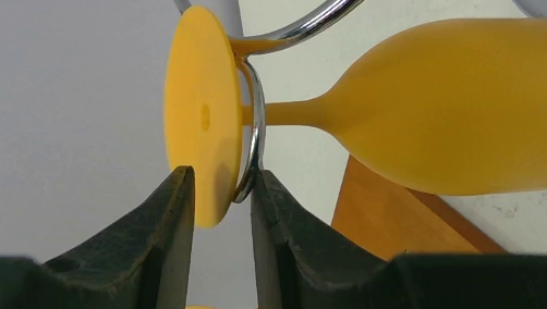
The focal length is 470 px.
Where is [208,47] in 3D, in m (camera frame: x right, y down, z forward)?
(-0.021, -0.034, 0.147)

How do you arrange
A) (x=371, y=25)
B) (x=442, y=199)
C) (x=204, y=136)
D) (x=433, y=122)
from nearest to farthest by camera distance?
1. (x=204, y=136)
2. (x=433, y=122)
3. (x=442, y=199)
4. (x=371, y=25)

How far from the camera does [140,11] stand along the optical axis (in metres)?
0.62

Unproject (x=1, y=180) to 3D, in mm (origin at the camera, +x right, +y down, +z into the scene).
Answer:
(-318, 31, 528)

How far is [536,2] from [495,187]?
15.3 cm

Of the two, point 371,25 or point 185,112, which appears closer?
point 185,112

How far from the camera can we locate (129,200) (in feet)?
1.96

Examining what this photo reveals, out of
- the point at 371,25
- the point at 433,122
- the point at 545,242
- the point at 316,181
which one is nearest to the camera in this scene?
the point at 433,122

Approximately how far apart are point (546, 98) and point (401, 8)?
240mm

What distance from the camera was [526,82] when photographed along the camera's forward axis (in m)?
0.18

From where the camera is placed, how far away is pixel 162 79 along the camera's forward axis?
631 millimetres

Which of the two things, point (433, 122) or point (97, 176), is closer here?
point (433, 122)

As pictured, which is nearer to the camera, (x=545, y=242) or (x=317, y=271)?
(x=317, y=271)

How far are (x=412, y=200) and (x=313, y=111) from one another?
23.5 centimetres

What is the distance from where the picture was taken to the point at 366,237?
0.45 m

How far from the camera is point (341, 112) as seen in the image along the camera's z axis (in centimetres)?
18.4

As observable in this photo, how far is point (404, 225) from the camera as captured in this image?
1.329ft

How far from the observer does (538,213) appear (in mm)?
323

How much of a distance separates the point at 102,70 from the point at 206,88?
0.49 metres

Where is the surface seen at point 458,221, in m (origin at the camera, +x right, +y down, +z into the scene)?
(0.136, 0.049, 0.369)

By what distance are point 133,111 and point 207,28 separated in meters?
0.49

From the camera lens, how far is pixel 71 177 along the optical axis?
0.57 metres

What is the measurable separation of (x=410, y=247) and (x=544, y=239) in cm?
10.3
